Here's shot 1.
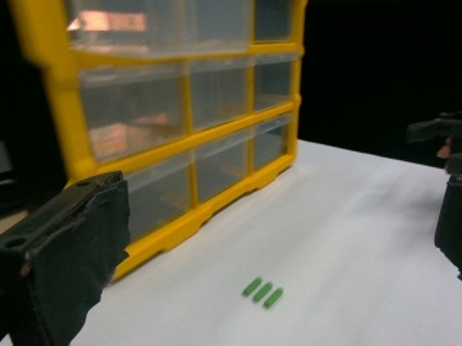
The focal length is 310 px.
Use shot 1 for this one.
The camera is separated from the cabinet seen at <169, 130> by 33.9 cm.
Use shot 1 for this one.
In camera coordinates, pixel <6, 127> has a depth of 33.0 cm.
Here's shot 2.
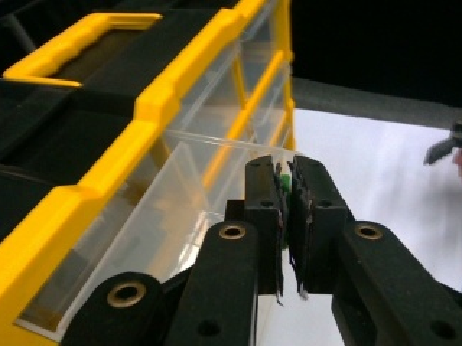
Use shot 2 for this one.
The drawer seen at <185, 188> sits 21.0 cm from the camera.
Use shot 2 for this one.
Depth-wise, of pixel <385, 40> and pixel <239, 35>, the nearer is pixel <239, 35>.
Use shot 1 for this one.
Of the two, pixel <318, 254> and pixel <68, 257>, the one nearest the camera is pixel <68, 257>.
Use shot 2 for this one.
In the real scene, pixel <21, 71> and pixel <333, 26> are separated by 137.9 cm, point to point.
